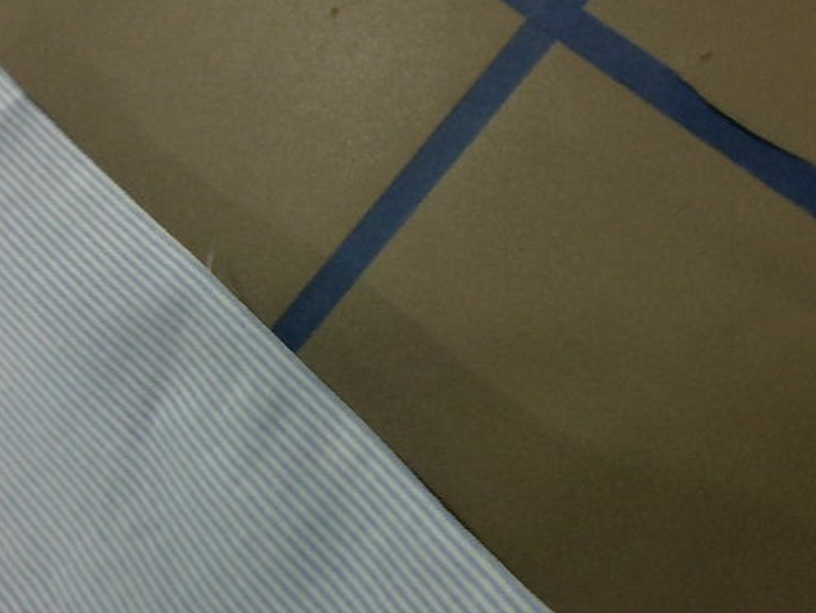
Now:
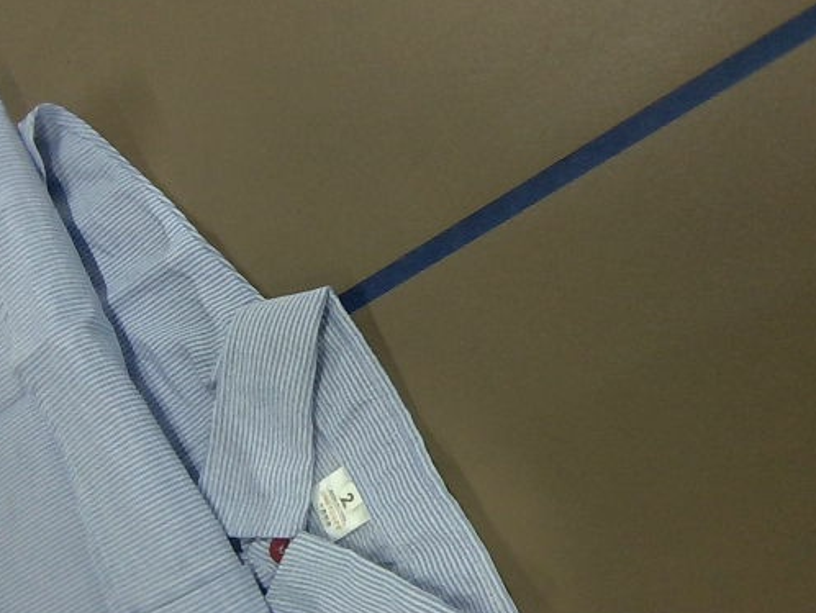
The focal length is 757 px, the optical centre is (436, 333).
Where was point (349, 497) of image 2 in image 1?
out of view
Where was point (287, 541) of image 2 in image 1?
out of view
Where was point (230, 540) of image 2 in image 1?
out of view
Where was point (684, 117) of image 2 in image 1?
[354, 285]
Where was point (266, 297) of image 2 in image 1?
out of view
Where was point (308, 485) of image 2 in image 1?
out of view
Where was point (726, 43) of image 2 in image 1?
[374, 175]
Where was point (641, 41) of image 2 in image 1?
[269, 206]
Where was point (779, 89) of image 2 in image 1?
[460, 211]
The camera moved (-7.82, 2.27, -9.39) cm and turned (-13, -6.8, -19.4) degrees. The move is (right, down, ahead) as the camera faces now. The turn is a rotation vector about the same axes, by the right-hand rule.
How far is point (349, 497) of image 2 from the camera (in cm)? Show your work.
In image 1: out of view, so can't triangulate
Depth ~ 31.3 cm
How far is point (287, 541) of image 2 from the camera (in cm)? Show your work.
In image 1: out of view, so can't triangulate
Depth ~ 32.6 cm
